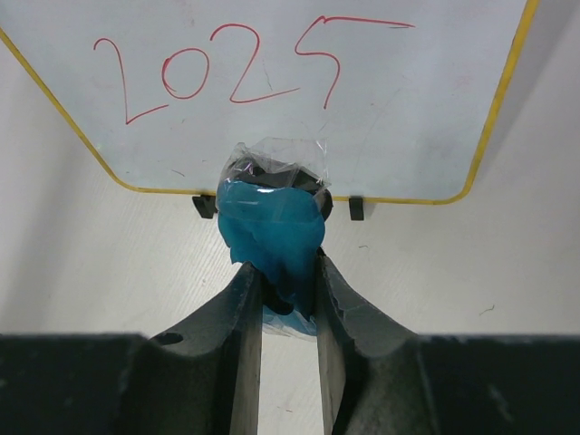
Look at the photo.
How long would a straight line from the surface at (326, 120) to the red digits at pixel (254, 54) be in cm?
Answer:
Estimated: 7.2 centimetres.
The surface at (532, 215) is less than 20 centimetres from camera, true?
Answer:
Nope
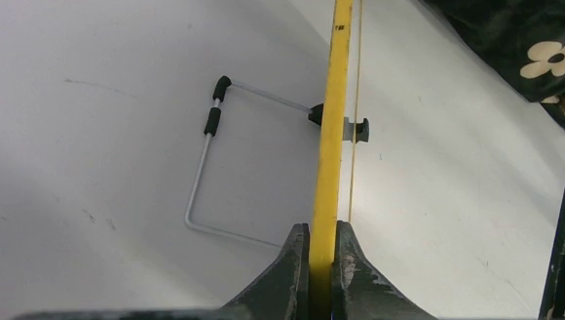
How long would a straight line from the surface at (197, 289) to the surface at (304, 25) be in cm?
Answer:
Estimated: 33.3 centimetres.
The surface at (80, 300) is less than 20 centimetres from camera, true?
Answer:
Nope
